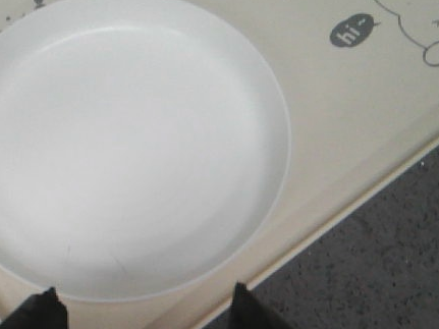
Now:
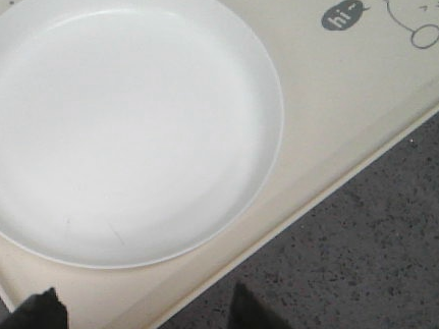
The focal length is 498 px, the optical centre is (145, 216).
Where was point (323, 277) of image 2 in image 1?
[330, 306]
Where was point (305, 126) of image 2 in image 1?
[311, 147]
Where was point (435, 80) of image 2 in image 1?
out of view
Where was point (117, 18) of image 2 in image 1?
[117, 34]
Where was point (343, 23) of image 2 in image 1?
[353, 40]
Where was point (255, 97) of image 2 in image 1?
[259, 117]
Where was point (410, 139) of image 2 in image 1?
[422, 162]
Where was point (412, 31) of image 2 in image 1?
[424, 47]
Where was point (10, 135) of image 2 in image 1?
[8, 158]
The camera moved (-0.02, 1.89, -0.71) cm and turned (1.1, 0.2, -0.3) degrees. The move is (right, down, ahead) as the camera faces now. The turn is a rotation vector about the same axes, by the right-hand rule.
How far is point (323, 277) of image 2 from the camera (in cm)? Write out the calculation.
Match in image 1: (330, 306)
Lens distortion: small
Corrected for the turn = (330, 306) rotated by (-1.1, -0.2, 0.3) degrees = (328, 317)
Disparity in y = 317 - 277 = 40 px
Pixels from centre = 317 - 216 = 101 px
Depth = (focal length * move down - pixels from centre * move ahead) / disparity = (498 * 1.89 - 101 * (-0.71)) / 40 = (941.22 - (-71.71)) / 40 = 1012.93 / 40 = 25.3 cm
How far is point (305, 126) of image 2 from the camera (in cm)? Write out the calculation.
Match in image 1: (311, 147)
Lens distortion: small
Corrected for the turn = (311, 147) rotated by (-1.1, -0.2, 0.3) degrees = (309, 158)
Disparity in y = 158 - 126 = 32 px
Pixels from centre = 158 - 216 = -58 px
Depth = (focal length * move down - pixels from centre * move ahead) / disparity = (498 * 1.89 - (-58) * (-0.71)) / 32 = (941.22 - 41.18) / 32 = 900.04 / 32 = 28.1 cm
